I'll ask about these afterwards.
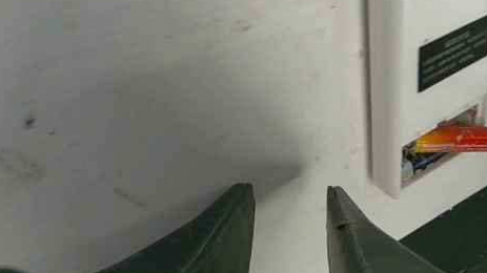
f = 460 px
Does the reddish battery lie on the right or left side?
Right.
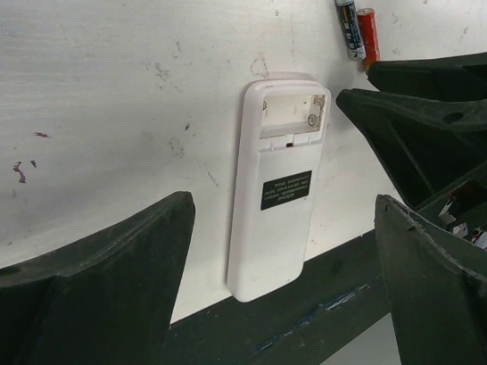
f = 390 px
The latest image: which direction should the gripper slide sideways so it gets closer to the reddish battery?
Right.
